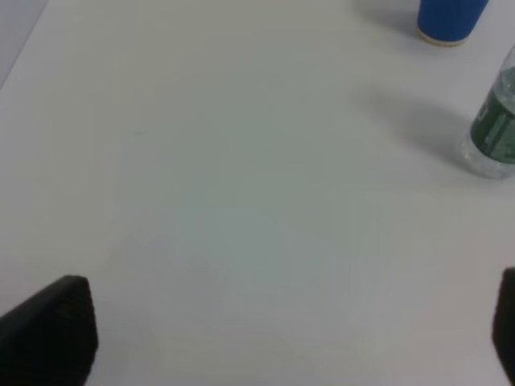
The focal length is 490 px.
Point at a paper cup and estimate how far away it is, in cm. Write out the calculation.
Pixel: (450, 18)
Edge pixels: (417, 23), (476, 23)
Size in the image = 476 − 417 = 59 px
Physical size ≈ 5.8 cm
Depth = focal length × physical size ÷ size in the image = 490 × 5.8 ÷ 59 = 48.2 cm
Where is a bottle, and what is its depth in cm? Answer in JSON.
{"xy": [494, 133], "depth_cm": 38.8}
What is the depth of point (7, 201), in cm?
40.4
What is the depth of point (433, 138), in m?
0.460
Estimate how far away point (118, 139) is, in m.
0.453
